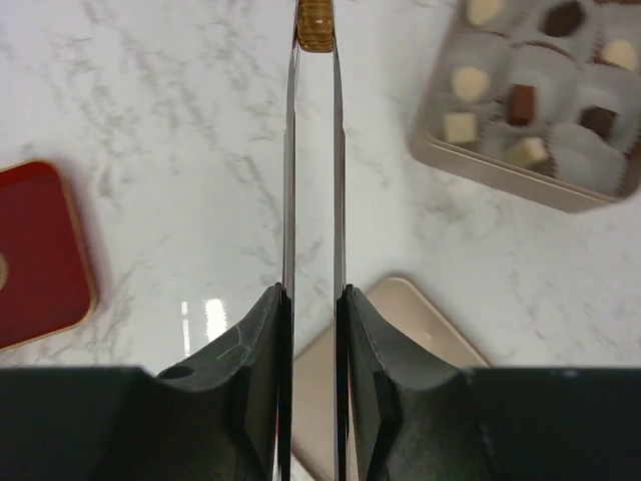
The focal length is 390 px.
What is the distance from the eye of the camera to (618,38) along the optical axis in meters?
0.344

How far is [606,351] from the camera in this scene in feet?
1.148

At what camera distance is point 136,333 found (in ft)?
1.231

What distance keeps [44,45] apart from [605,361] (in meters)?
0.630

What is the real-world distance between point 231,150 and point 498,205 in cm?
26.0

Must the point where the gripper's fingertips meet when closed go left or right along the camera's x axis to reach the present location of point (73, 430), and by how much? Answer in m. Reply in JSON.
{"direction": "left", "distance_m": 0.018}

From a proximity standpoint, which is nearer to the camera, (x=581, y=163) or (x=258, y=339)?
(x=258, y=339)

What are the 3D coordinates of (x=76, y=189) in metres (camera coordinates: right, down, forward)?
(-0.243, -0.052, 0.390)

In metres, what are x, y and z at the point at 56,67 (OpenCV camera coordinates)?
(-0.272, -0.180, 0.401)

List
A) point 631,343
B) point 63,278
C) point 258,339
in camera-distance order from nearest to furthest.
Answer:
1. point 258,339
2. point 631,343
3. point 63,278

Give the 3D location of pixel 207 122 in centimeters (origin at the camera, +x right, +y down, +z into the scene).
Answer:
(-11.0, -11.8, 38.7)

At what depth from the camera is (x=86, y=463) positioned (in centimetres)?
2.9

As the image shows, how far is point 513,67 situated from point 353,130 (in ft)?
0.510

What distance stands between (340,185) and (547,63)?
0.711 ft

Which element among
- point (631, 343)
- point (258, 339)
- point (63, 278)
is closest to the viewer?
point (258, 339)

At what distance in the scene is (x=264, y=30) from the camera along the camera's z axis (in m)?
0.392

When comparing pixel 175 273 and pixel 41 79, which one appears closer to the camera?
pixel 175 273

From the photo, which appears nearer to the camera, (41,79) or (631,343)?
(631,343)

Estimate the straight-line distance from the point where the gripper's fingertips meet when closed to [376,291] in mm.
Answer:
222

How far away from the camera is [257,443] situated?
78 mm

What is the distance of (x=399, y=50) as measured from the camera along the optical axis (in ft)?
1.254

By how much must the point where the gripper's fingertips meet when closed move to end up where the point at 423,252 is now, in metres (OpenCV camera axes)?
(0.099, -0.011, 0.217)

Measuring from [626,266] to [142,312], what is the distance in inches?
17.90

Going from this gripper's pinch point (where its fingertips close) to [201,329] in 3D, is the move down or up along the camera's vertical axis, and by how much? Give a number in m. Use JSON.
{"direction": "down", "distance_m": 0.063}

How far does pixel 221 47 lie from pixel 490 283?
349 mm

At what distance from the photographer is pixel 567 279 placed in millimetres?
357

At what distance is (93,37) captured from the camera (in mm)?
402
